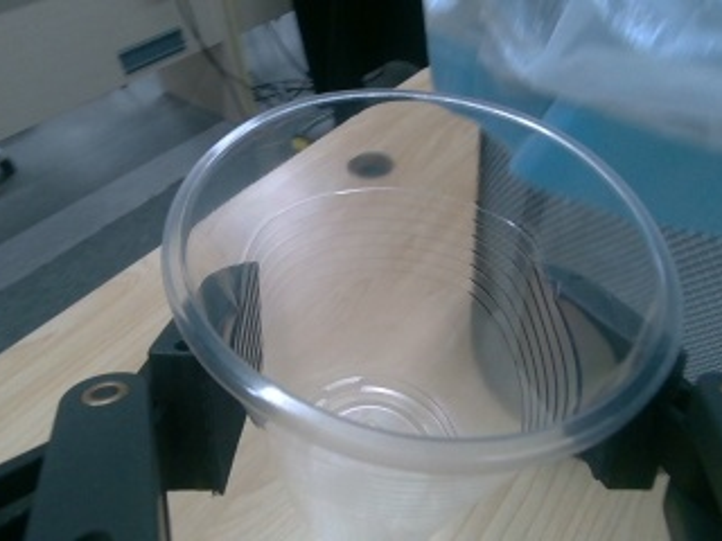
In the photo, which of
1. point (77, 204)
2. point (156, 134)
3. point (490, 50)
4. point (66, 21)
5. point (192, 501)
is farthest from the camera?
point (156, 134)

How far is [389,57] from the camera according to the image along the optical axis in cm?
167.2

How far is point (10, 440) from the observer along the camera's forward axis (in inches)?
12.99

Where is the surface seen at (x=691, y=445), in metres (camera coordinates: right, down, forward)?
(0.045, 0.024, 0.069)

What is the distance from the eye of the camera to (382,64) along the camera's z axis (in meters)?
1.669

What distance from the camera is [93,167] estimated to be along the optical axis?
1673 mm

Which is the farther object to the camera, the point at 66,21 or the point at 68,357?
the point at 66,21

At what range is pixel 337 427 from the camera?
0.060 metres

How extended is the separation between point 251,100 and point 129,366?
1522mm

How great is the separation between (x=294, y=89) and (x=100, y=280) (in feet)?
3.475

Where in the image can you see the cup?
[404,280]

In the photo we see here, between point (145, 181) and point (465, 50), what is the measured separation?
161.6 cm

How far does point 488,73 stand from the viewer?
0.530 ft

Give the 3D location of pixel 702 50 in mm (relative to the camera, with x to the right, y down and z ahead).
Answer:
(73, -47, 107)

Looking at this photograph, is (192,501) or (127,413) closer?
(127,413)

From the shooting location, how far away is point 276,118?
11.6cm

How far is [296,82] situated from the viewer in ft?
6.287

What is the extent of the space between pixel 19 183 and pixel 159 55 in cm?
71.5
